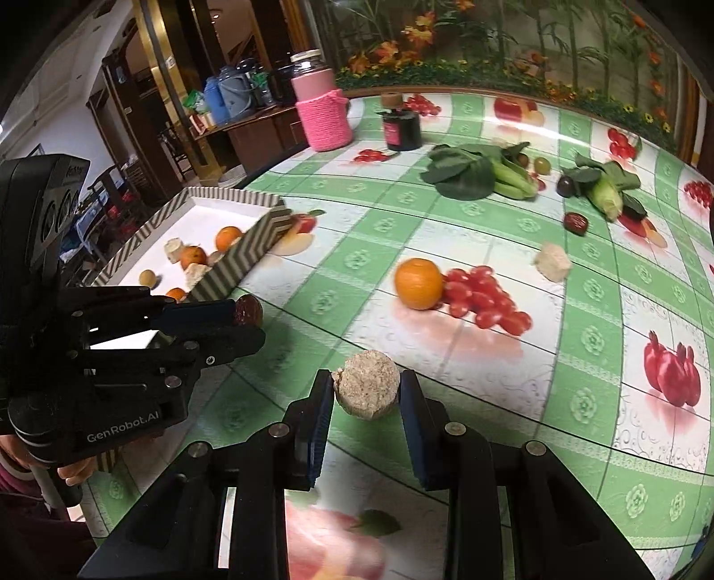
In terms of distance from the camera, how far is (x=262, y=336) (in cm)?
14.8

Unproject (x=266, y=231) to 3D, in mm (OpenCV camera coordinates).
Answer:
(-94, -72, 244)

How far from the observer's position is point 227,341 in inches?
4.98

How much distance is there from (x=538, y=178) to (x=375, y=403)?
1.105 ft

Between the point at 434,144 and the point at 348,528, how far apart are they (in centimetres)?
46.4

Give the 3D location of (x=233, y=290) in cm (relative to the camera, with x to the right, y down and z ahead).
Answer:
(-12.1, -1.5, 23.3)

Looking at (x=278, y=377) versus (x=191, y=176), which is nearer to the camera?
(x=278, y=377)

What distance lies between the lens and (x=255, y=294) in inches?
8.82

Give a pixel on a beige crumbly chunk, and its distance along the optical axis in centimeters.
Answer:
(368, 389), 11.1 centimeters

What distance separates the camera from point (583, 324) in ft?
0.485

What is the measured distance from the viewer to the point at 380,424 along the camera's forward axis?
0.142 metres

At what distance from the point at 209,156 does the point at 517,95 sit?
2024 mm

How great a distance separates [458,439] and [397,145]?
0.397m

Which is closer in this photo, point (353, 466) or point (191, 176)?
point (353, 466)

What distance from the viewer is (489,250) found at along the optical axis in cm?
20.5

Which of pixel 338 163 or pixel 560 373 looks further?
pixel 338 163

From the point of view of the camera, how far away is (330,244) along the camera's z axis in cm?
24.4

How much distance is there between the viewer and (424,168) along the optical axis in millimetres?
311
